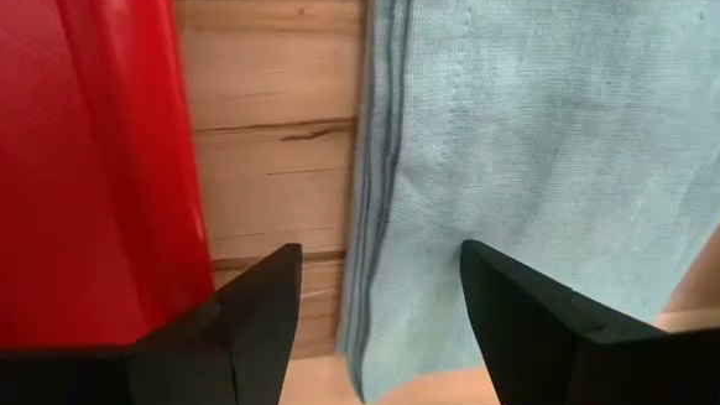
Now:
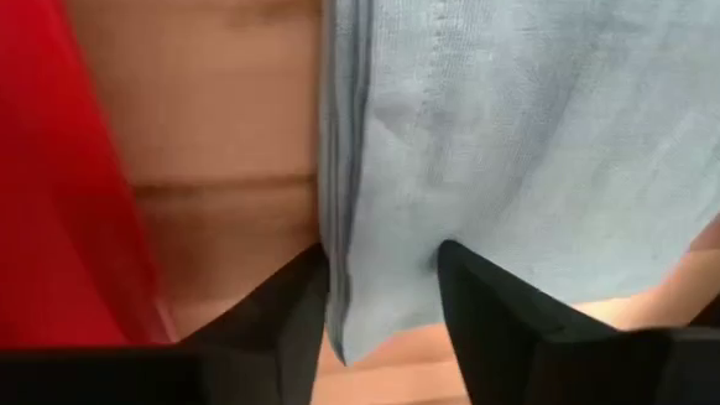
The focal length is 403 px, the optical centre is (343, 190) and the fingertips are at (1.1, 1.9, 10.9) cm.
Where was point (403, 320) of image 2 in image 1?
[421, 363]
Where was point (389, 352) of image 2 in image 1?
[406, 398]
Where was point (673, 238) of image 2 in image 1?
[657, 287]
